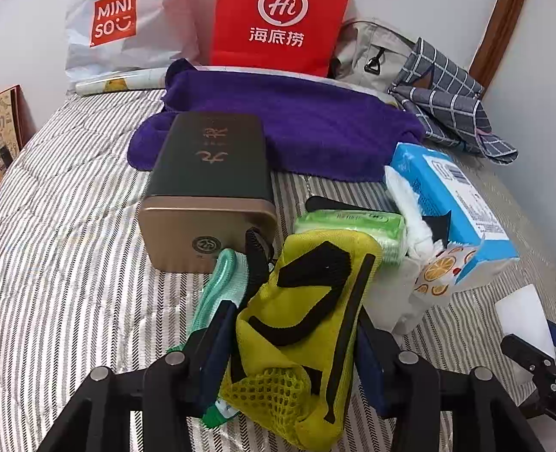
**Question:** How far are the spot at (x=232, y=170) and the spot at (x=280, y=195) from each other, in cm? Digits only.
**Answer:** 9.3

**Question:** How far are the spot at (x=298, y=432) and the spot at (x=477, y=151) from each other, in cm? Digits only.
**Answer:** 59.9

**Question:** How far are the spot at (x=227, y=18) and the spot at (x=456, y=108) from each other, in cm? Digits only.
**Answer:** 41.2

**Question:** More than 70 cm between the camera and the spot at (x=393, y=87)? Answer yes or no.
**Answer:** No

